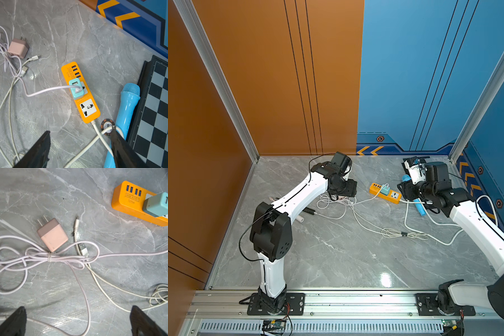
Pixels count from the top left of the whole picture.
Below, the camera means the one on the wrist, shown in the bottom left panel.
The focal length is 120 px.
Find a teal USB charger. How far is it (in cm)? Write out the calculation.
Location: (158, 206)
Endpoints: (158, 193), (160, 216)
Apparent size = √((160 - 158)² + (216 - 193)²) = 23 px
Actual size ≈ 4.5 cm
Depth = focal length · actual size / apparent size = 120 · 4.5 / 23 = 23.5 cm
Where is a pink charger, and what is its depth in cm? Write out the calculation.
Location: (52, 236)
Endpoints: (41, 239), (59, 224)
Apparent size = √((59 - 41)² + (239 - 224)²) = 23 px
Actual size ≈ 4.0 cm
Depth = focal length · actual size / apparent size = 120 · 4.0 / 23 = 20.9 cm
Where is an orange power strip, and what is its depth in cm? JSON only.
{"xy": [123, 200], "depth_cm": 24.7}
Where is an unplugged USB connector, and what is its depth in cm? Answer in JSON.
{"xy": [83, 248], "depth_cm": 25.3}
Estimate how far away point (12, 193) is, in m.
0.223
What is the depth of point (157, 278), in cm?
30.7
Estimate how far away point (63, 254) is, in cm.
24.6
